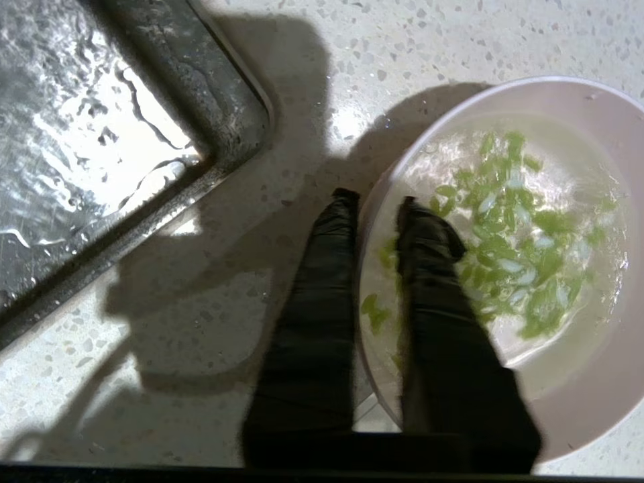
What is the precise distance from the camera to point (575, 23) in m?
0.170

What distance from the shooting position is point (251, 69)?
142mm

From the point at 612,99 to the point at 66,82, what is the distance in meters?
0.169

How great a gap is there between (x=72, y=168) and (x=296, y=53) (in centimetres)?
8.0

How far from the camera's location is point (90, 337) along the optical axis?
0.136 meters

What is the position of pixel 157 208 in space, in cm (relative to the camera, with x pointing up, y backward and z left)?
(1.1, -14.3, 5.4)

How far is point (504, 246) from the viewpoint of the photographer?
0.155 metres

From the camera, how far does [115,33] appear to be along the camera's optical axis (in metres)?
0.134

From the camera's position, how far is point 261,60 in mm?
142

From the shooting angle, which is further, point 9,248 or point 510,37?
point 510,37

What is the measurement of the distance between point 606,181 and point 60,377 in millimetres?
196

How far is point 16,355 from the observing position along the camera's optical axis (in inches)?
5.29

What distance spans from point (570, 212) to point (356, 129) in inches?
3.33

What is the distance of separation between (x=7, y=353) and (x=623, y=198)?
0.702ft

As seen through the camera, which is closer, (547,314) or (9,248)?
(9,248)

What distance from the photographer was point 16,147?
0.132m

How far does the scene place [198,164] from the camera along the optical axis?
14.5 centimetres

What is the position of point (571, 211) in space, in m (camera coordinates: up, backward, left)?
(0.011, -0.158, -0.092)

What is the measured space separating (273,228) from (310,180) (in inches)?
0.82

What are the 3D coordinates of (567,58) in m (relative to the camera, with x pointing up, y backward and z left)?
(0.073, -0.171, -0.098)
